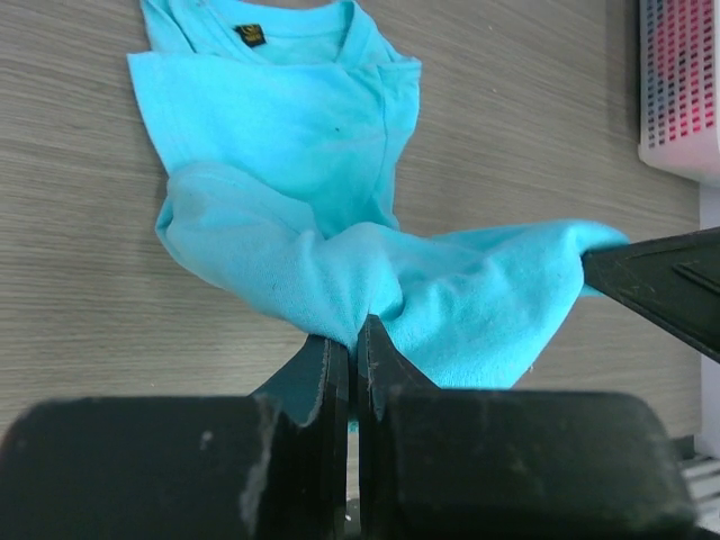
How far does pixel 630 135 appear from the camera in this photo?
0.549 metres

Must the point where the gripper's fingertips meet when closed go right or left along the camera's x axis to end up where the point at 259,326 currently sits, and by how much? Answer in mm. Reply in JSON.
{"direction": "left", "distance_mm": 68}

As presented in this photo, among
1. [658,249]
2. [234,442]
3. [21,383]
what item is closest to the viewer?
[234,442]

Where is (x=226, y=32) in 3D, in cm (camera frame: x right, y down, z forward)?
(-9.1, -16.3, 29.7)

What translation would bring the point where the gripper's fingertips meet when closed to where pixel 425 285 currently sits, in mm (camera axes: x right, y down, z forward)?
(28, -13, 17)

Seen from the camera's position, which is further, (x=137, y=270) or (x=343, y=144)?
(x=343, y=144)

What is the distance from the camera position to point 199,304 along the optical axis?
0.953ft

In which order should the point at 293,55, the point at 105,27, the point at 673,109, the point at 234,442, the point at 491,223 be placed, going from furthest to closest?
the point at 673,109 > the point at 491,223 > the point at 293,55 > the point at 105,27 > the point at 234,442

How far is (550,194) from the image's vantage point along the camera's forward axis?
1.541ft

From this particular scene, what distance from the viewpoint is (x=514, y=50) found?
0.452 metres

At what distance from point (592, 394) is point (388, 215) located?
308mm

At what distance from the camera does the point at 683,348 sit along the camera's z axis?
0.591 m

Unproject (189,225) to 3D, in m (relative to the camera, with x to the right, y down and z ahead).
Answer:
(-0.080, -0.022, 0.205)

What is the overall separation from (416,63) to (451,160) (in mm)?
89

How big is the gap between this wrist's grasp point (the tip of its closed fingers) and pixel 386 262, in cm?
2.6

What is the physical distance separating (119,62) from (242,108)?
0.078 metres

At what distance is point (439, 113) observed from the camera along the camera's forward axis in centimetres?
39.9

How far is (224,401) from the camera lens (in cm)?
3.4

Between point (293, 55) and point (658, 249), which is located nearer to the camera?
point (658, 249)

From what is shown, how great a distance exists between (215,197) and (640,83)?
0.577 m

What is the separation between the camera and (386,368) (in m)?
0.095

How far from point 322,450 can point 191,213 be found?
7.09 inches

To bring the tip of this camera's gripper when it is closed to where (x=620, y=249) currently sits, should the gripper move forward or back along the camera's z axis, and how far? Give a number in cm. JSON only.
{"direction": "forward", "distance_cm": 4.2}

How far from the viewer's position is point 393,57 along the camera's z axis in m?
0.359

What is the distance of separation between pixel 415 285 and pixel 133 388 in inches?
7.93

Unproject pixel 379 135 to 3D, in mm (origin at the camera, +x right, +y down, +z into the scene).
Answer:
(14, -106, 342)
